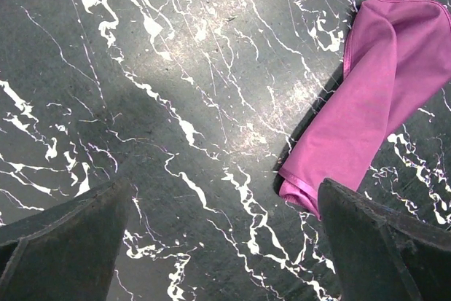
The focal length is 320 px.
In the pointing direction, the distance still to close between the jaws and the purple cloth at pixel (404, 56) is 206 mm.
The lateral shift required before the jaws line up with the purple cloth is 193 mm right.
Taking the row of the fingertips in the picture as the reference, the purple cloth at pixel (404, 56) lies above it.
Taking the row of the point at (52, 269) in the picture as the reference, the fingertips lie above it.
